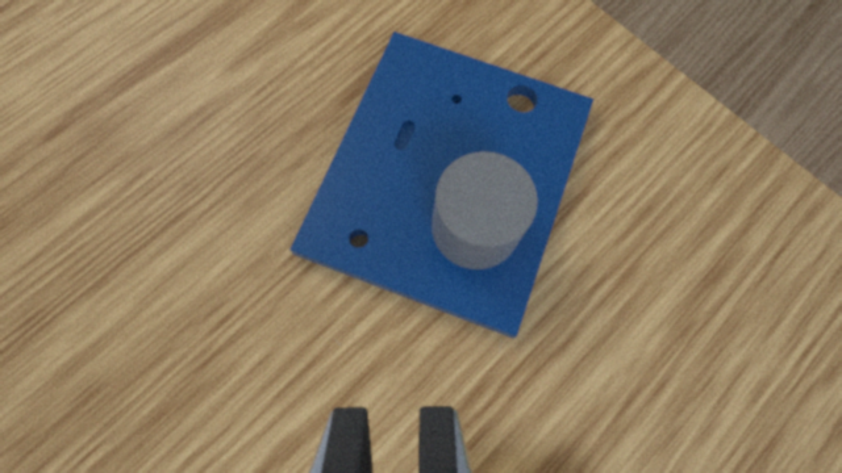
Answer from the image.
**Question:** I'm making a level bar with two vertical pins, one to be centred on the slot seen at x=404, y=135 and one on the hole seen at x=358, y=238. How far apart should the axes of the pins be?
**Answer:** 6.4 centimeters

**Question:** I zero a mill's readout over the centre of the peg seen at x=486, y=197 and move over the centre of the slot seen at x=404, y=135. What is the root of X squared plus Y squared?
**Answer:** 6.4 centimeters

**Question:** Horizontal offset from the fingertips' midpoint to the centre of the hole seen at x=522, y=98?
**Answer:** 18.6 centimeters

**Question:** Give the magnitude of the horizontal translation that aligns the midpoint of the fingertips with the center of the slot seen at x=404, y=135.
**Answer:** 15.0 centimeters

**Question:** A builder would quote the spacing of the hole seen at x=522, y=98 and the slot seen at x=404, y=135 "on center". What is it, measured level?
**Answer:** 7.0 centimeters

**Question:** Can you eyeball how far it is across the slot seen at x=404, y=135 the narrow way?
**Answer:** 0.7 centimeters

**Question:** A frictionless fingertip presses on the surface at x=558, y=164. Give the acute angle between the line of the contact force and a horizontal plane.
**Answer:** 90°

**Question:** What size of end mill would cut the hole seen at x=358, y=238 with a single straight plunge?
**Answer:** 1.0 centimeters

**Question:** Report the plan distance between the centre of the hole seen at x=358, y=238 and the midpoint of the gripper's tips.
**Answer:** 9.3 centimeters

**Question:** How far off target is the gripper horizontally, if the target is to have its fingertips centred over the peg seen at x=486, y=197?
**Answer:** 10.4 centimeters

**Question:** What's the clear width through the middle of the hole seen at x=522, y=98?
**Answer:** 1.7 centimeters

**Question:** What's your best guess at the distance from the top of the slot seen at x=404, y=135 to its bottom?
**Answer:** 0.4 centimeters

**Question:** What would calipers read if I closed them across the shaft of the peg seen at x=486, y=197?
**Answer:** 4.6 centimeters

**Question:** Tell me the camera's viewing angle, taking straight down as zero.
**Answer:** 18°

